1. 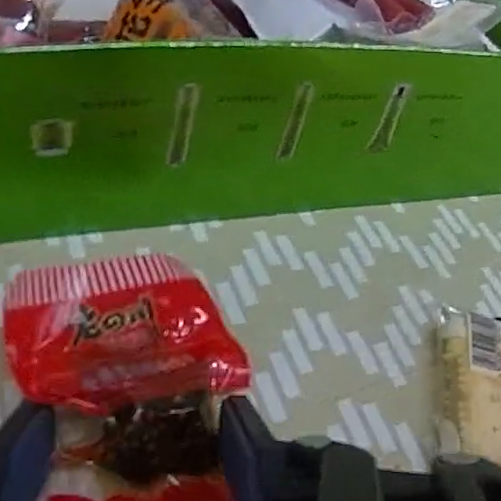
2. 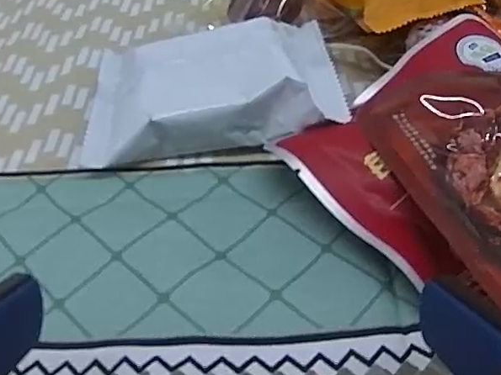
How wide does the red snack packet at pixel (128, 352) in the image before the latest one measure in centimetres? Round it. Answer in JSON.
{"value_cm": 5}

